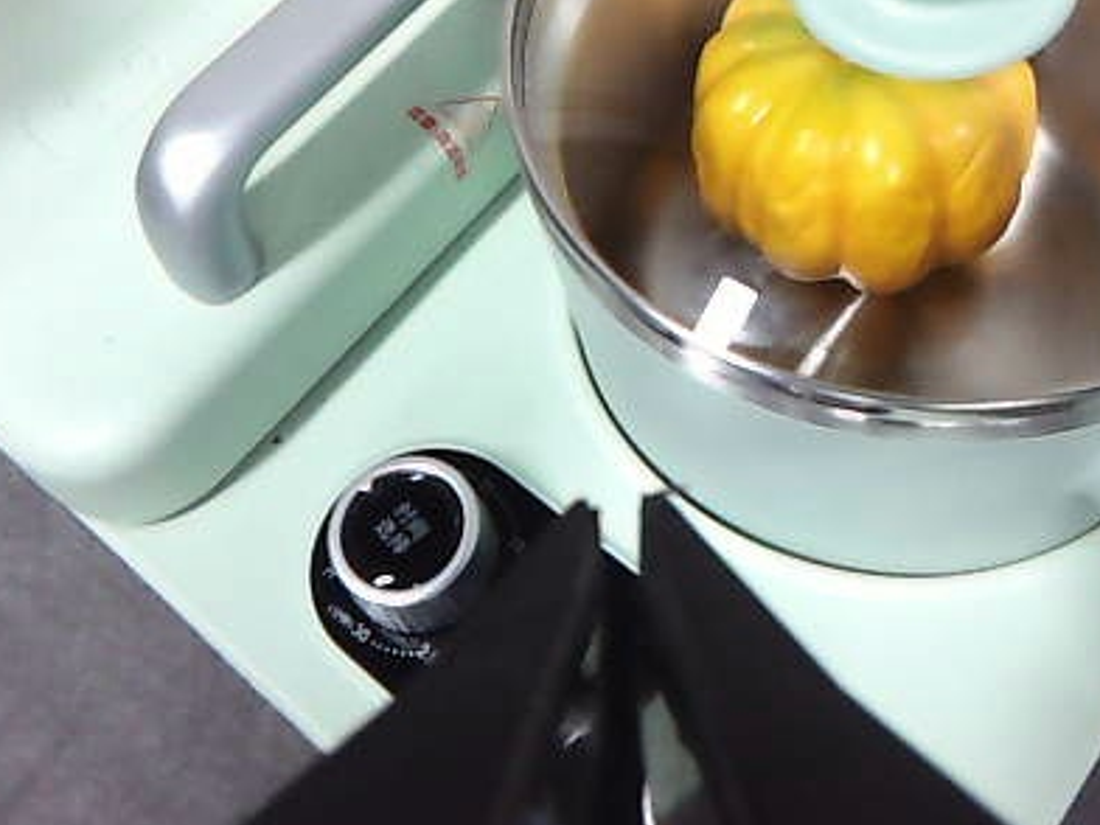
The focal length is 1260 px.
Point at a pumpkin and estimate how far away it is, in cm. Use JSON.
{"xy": [868, 178], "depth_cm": 27.1}
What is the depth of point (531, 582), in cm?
10.2
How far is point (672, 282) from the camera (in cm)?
29.7
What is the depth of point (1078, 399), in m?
0.196
